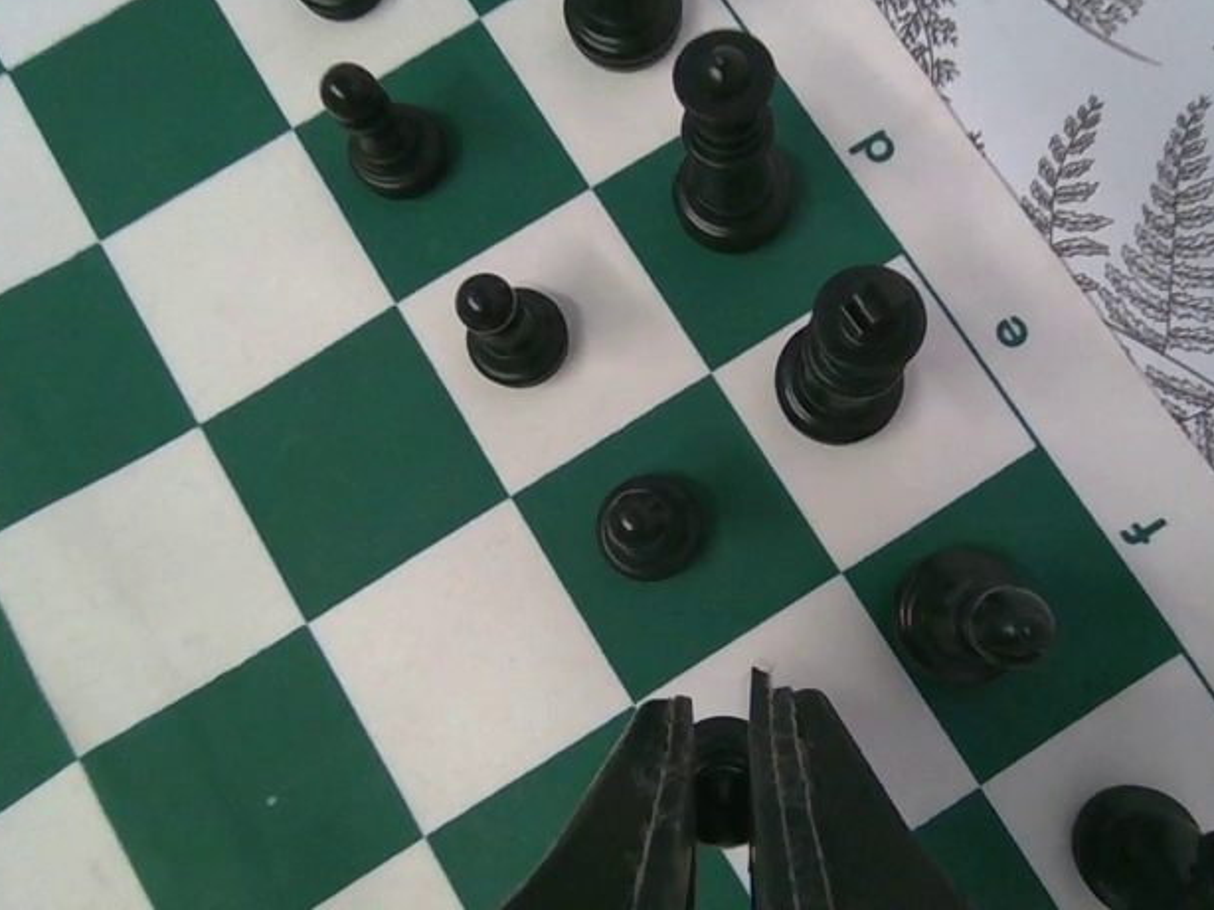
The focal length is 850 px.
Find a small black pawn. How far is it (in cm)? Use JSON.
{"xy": [398, 149], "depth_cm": 13.2}
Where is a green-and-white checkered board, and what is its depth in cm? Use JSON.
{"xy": [275, 653], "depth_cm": 13.0}
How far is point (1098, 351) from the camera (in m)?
0.134
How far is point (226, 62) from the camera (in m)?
0.145
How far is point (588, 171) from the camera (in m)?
0.140
